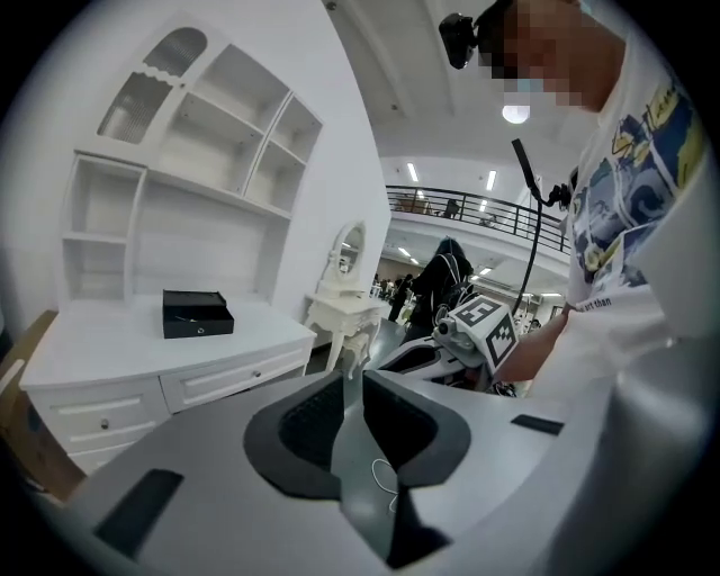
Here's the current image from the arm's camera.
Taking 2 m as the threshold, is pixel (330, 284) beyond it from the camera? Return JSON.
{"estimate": false}
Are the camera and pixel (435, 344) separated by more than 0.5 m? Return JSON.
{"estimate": false}
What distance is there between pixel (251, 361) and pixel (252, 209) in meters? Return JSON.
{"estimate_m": 0.75}
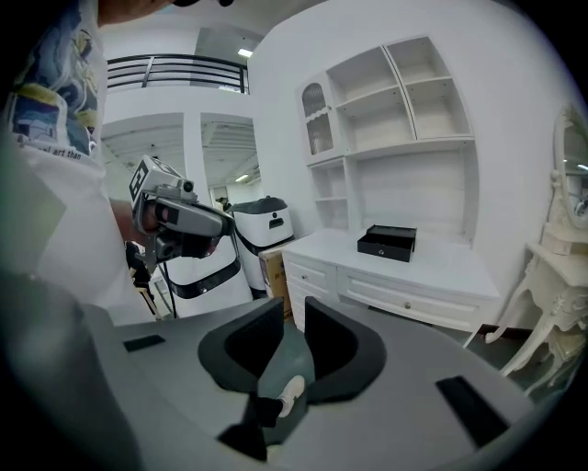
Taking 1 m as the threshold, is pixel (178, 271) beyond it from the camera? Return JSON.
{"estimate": false}
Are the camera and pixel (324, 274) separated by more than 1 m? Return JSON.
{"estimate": false}
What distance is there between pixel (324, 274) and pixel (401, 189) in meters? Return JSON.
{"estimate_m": 0.73}
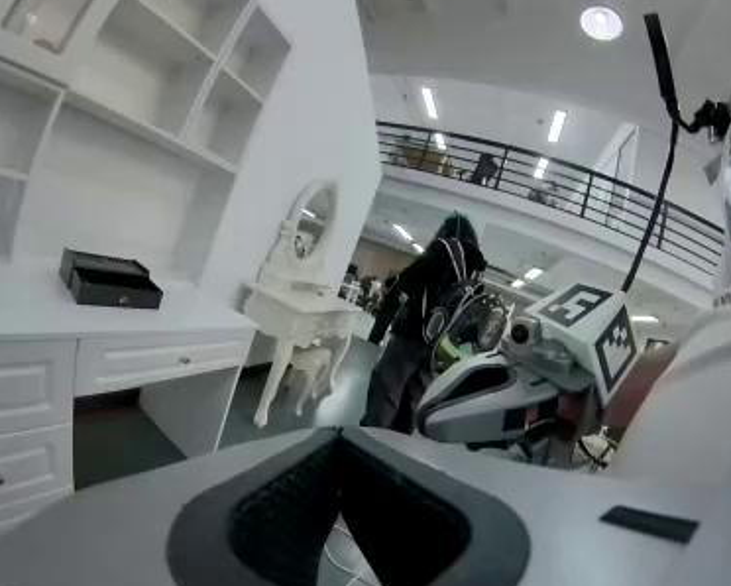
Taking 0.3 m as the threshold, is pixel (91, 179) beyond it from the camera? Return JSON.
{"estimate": true}
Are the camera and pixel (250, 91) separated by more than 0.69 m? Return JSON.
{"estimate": true}
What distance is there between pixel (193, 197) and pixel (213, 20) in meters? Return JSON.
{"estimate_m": 0.74}
